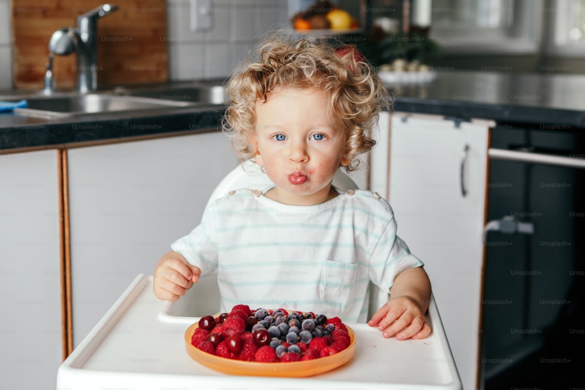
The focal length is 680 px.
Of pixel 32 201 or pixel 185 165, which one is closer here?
pixel 32 201

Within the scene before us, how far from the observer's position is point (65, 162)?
1477 mm

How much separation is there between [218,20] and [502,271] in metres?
1.49

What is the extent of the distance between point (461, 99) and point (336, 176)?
801mm

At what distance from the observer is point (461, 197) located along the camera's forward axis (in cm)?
187

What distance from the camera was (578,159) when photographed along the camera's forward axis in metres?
1.64

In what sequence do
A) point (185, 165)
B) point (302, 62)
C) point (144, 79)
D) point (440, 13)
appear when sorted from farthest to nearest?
point (440, 13)
point (144, 79)
point (185, 165)
point (302, 62)

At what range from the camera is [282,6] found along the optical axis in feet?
9.54

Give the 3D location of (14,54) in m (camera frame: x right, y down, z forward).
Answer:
(-0.85, -0.43, 2.08)

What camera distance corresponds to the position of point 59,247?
1493 millimetres

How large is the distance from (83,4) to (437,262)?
140 centimetres

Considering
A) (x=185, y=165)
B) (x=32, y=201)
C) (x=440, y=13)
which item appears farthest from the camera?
(x=440, y=13)

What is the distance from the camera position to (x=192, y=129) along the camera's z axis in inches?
68.3

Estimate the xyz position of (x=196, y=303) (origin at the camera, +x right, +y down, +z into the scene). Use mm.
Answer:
(-153, 172, 1081)

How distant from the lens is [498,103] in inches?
69.1

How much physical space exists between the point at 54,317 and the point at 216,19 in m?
1.51

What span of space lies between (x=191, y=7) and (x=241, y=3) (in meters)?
0.26

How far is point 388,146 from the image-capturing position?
2037mm

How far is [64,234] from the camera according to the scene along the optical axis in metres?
1.50

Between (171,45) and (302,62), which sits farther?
(171,45)

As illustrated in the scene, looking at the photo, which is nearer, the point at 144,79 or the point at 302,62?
the point at 302,62

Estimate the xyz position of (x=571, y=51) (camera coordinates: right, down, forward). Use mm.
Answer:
(1813, -936, 4422)

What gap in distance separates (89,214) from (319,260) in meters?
0.67
